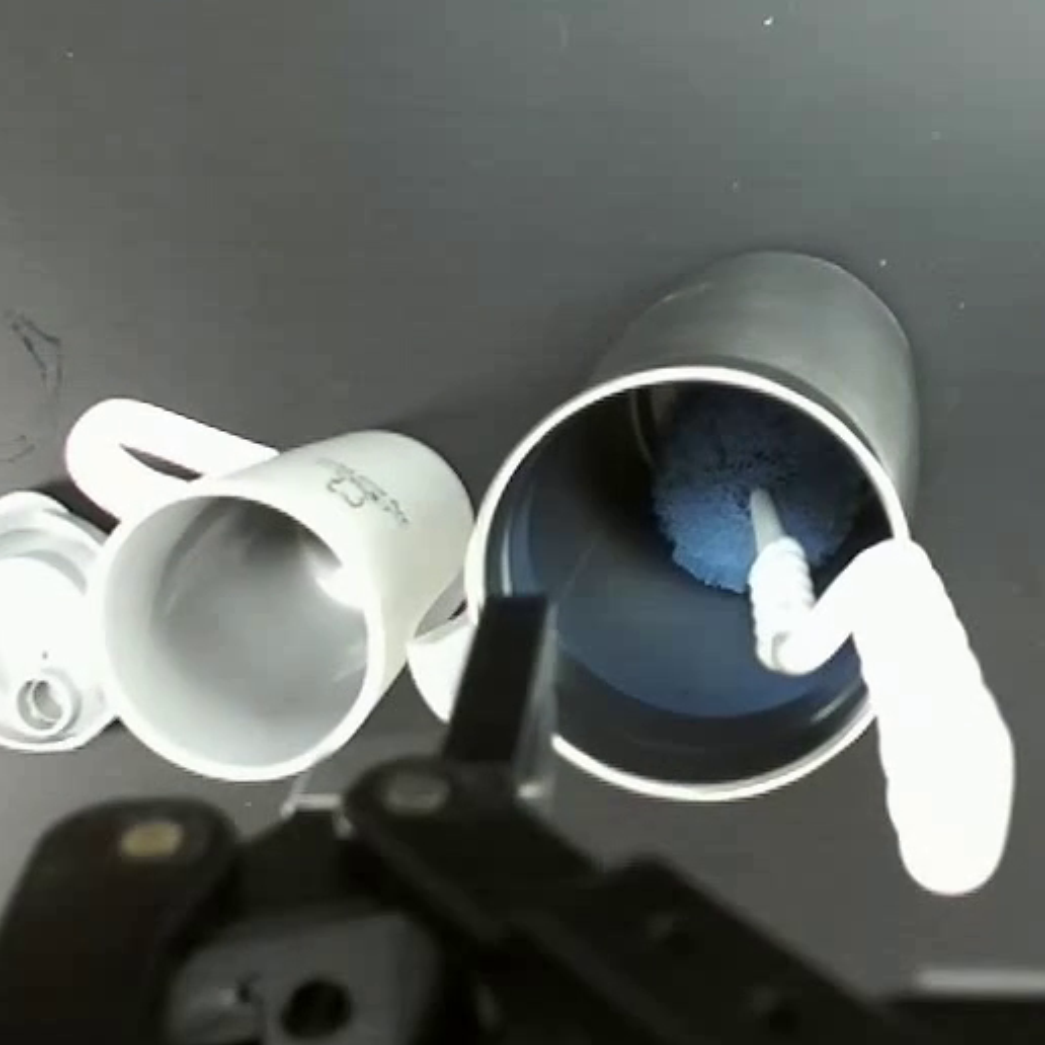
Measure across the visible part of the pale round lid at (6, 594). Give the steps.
True span ≈ 9.3 cm
Edge pixels: (1, 497), (16, 750)
Span in pixels = √((16 − 1)² + (750 − 497)²) = 253 px
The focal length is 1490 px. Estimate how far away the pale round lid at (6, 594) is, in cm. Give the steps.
Depth = focal length × true span ÷ span in pixels = 1490 × 9.3 ÷ 253 = 54.8 cm
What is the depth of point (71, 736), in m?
0.541
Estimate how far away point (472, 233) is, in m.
0.501
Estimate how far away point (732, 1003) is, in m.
0.086
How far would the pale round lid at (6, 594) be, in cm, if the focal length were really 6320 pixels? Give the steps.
Depth = focal length × true span ÷ span in pixels = 6320 × 9.3 ÷ 253 = 232.3 cm
